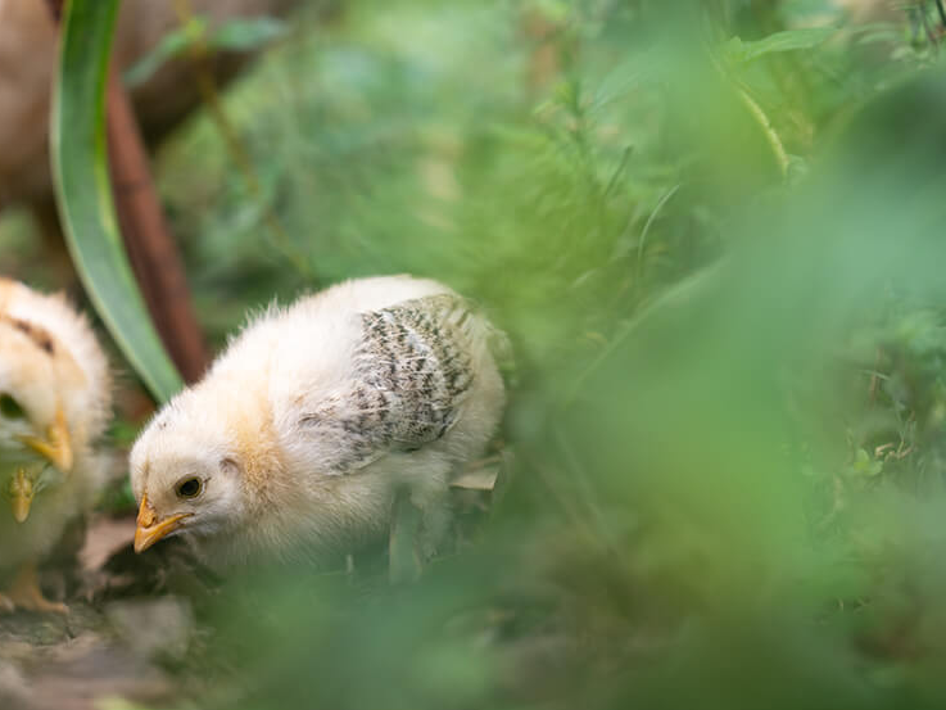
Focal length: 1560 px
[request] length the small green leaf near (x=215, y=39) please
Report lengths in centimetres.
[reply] 5 cm
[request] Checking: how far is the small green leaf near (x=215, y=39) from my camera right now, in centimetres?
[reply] 45 cm
